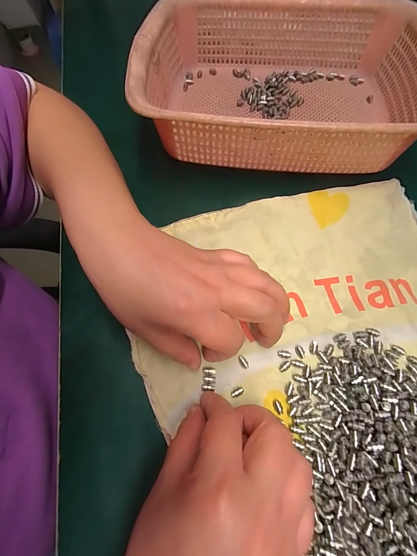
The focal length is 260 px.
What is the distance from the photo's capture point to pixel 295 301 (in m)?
0.233

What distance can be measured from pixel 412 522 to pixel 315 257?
0.191 meters

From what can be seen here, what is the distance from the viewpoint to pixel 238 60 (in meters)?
0.349

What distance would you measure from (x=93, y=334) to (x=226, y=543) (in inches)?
6.58

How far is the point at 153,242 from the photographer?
17.6 centimetres

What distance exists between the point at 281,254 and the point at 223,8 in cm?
30.3

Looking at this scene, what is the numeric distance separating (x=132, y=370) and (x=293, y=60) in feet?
1.362

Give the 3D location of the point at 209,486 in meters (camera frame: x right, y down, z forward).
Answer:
(0.001, 0.098, 0.124)

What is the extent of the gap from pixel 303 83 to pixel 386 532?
1.469 ft

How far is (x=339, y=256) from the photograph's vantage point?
249mm

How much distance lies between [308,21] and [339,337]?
363 millimetres

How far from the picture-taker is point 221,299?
6.55 inches

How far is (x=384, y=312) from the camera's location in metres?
0.226

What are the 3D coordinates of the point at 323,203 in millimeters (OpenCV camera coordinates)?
(115, -75, 264)

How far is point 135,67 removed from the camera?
243mm

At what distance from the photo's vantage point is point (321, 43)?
1.069 feet

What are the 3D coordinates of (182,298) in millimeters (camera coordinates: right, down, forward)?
(-16, 12, 160)

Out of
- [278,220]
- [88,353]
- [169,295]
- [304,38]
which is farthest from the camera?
[304,38]

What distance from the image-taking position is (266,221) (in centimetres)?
25.9

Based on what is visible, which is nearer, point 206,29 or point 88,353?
point 88,353

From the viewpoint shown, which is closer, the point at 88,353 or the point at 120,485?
the point at 120,485

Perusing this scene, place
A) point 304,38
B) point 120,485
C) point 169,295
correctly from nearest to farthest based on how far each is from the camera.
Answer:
1. point 169,295
2. point 120,485
3. point 304,38
